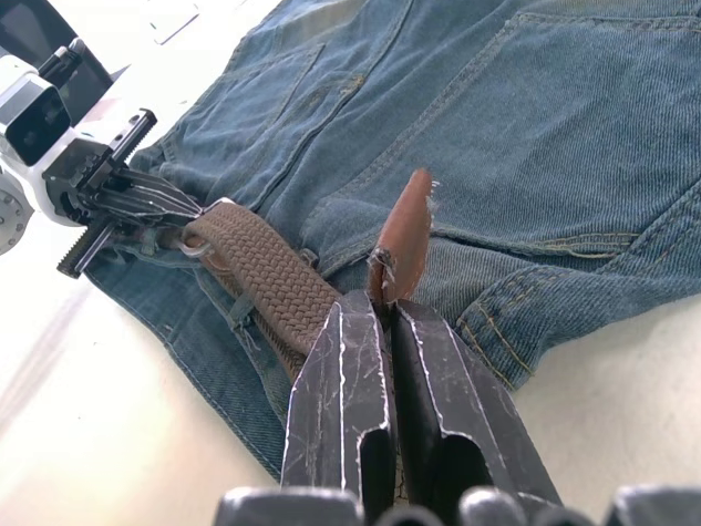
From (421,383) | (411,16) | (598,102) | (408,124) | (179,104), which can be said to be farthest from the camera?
(179,104)

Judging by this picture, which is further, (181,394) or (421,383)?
(181,394)

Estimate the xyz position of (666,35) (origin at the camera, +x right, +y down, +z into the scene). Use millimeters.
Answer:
(146, -105, 197)

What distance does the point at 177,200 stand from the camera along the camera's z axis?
258 millimetres

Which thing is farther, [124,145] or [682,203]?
[124,145]

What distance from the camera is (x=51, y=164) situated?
0.25 meters

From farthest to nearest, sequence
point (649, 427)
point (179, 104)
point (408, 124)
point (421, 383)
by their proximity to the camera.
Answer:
point (179, 104) → point (408, 124) → point (649, 427) → point (421, 383)

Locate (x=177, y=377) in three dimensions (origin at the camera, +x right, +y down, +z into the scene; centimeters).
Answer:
(-9.4, 6.2, 23.7)

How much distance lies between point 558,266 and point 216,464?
0.535 feet

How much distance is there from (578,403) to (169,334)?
20.6cm

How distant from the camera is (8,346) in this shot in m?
0.37

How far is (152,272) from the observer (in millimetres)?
285

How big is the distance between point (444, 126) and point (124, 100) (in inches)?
26.53

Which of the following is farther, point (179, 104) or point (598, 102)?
point (179, 104)

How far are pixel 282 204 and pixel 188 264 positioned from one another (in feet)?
0.21

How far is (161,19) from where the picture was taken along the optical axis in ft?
2.46

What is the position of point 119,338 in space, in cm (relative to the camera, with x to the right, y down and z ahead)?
(-15.5, 5.1, 29.0)

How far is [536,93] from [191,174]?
0.809ft

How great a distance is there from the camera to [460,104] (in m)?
0.25

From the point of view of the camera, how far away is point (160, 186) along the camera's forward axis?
26.8cm

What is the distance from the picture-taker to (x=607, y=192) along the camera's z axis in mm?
164

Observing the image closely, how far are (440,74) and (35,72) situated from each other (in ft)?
0.76

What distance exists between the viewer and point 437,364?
2.69 inches
